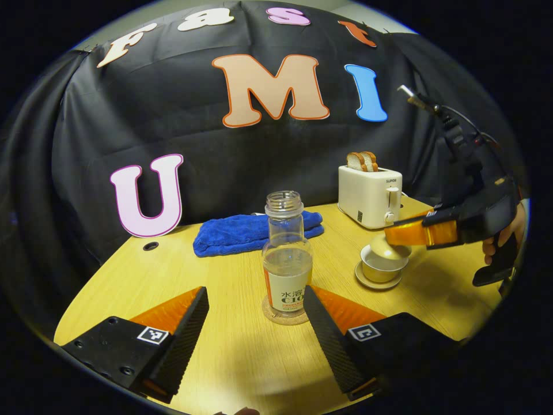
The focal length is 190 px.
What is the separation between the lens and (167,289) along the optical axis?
0.872 feet

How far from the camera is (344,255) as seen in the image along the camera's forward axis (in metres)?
0.349

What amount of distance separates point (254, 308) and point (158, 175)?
20.20 inches

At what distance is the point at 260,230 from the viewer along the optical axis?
436mm

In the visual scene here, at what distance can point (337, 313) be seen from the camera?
9.4 centimetres

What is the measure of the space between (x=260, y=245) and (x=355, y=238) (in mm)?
226

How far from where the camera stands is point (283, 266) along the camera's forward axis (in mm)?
175

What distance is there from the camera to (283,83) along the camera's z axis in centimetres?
43.8

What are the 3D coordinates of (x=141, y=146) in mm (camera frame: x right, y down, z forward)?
(-418, -227, 439)

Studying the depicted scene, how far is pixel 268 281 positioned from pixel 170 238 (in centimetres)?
42.8

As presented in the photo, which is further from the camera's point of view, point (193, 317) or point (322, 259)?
point (322, 259)

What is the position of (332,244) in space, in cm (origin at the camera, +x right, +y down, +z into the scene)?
(12.7, 9.3, 39.2)

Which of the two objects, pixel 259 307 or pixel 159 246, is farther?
pixel 159 246

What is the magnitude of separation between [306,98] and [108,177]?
0.719 meters

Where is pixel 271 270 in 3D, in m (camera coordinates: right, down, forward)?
(-0.004, 0.073, 0.179)

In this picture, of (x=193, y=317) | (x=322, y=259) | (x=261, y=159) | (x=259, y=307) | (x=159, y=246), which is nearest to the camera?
(x=193, y=317)

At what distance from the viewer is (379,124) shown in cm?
55.8

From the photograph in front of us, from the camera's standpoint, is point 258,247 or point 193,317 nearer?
point 193,317

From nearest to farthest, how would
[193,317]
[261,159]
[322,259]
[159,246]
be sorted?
[193,317] < [322,259] < [159,246] < [261,159]

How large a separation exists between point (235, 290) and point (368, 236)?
1.089 ft

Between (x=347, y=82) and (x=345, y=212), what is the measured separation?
1.766 ft

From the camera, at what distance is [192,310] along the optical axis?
93 millimetres

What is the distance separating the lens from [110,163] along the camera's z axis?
1.354 feet
